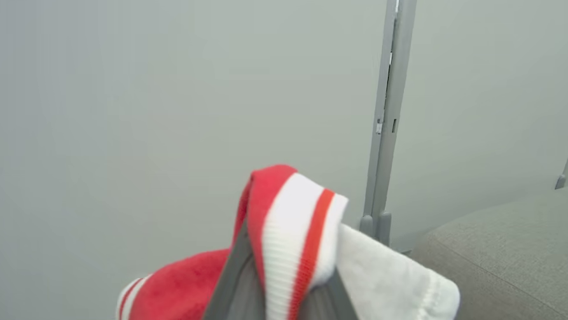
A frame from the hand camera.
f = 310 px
Question: Taking depth into account, what's the distance between the spot at [203, 115] and the spot at [297, 75] (centimetres)?
Answer: 21.3

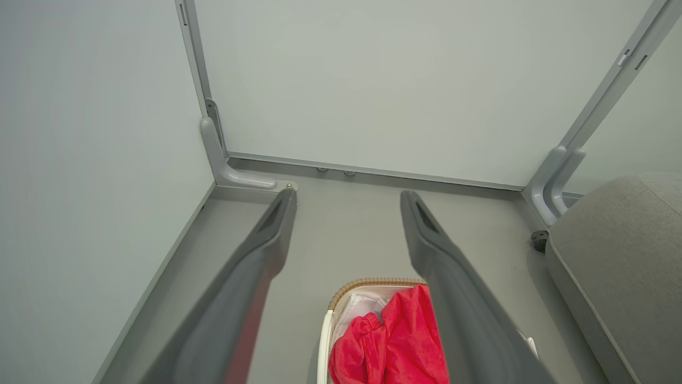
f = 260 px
Question: Taking depth into account, what's the distance between the basket near [325, 341] and the clothing near [394, 347] (centimetres)?
Answer: 12.2

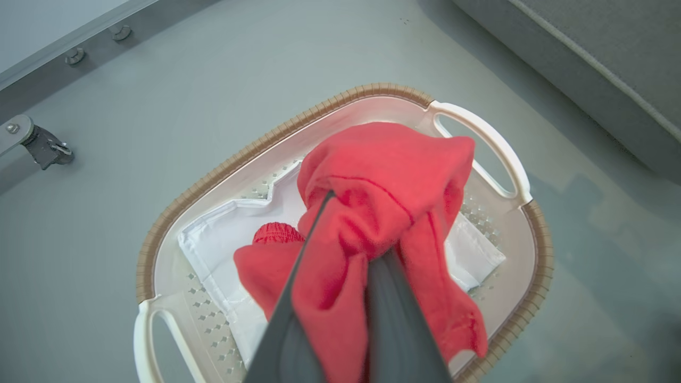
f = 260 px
Question: Taking depth into account, what's the distance between the spot at [428, 106] and the basket near [213, 175] (centimetres)?
Answer: 19.9

